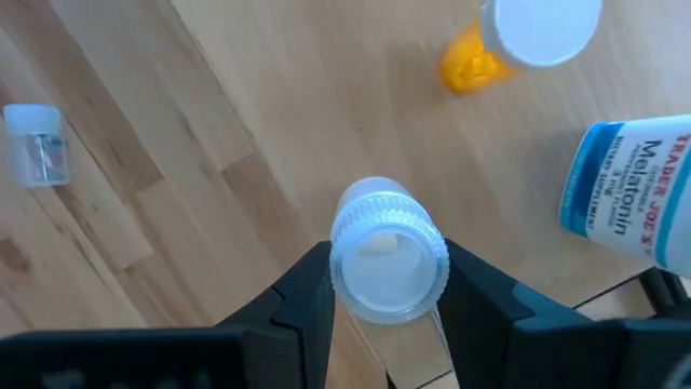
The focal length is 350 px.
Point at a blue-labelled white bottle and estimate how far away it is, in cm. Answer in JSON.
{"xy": [624, 209], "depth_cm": 11.5}
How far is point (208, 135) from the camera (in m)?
0.293
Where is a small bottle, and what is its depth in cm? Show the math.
Position in the image: (32, 119)
Endpoints: (31, 105), (41, 185)
Apparent size = sqrt((41 - 31)^2 + (185 - 105)^2) = 81 px
Real size ≈ 6.2 cm
Distance from the camera = focal length * real size / apparent size = 350 * 6.2 / 81 = 26.8 cm
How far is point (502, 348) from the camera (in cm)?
6.3
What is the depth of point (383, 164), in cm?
15.3
